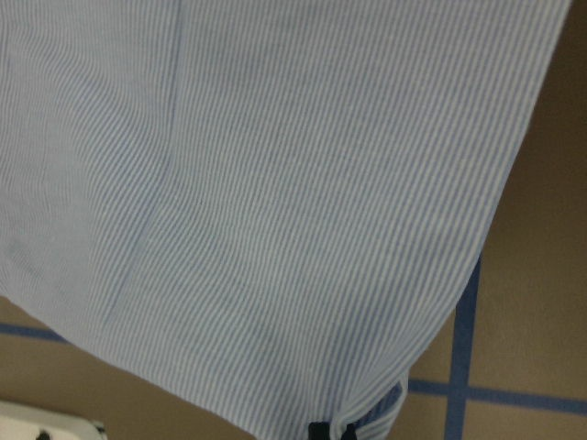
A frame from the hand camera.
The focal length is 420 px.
Find the distance between the surface at 427,258 and the camera.
Answer: 7.1 inches
Find the distance between the surface at 170,29 and the camera.
Answer: 8.0 inches
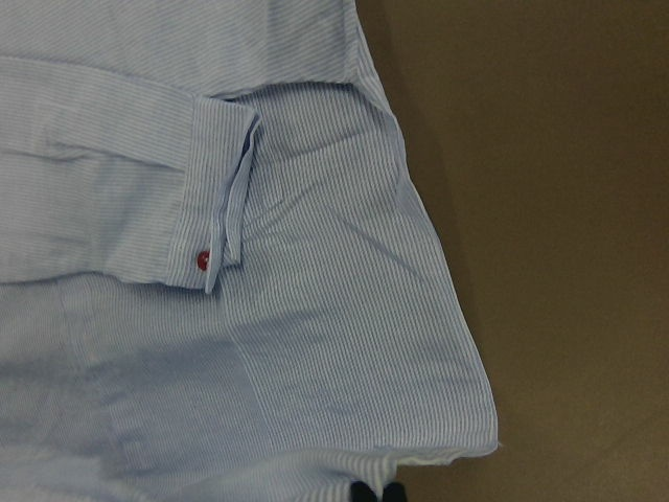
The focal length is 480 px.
Find the distance between the surface at 487,217 and the camera.
Answer: 10.4 inches
Find the distance between the surface at 348,282 and the camera.
Answer: 11.4 inches
